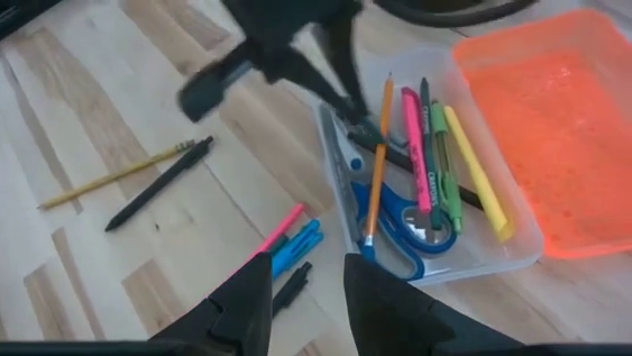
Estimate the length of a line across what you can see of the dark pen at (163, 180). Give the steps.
Real size ≈ 14.2 cm
Edge pixels: (105, 228), (213, 140)
Apparent size = √((213 − 105)² + (228 − 140)²) = 139 px
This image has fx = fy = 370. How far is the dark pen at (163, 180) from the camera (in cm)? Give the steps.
Distance from the camera = focal length × real size ÷ apparent size = 370 × 14.2 ÷ 139 = 37.8 cm
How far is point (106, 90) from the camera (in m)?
0.46
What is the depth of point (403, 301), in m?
0.07
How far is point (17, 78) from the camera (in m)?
0.51
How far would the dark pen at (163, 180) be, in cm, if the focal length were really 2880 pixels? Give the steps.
Distance from the camera = focal length × real size ÷ apparent size = 2880 × 14.2 ÷ 139 = 294.2 cm
